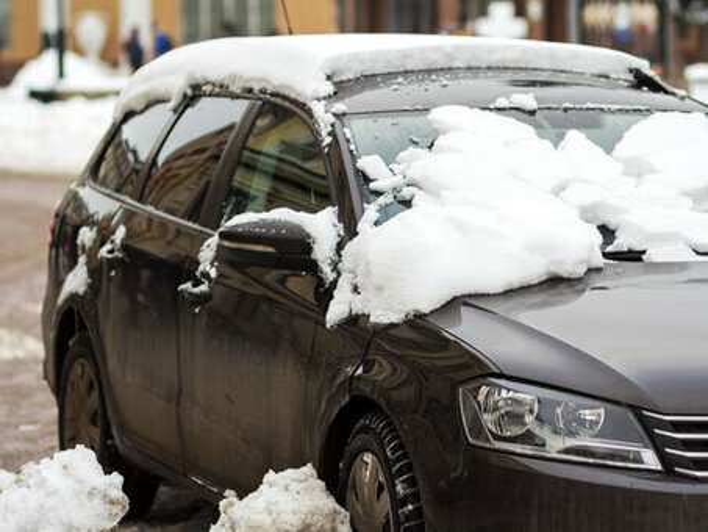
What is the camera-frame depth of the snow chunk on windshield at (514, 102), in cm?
564.1
